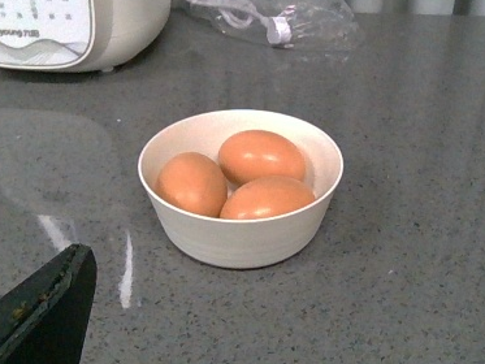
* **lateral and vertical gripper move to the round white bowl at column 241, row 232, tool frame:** left: 1.5 cm; down: 10.1 cm
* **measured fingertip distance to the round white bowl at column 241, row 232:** 16.4 cm
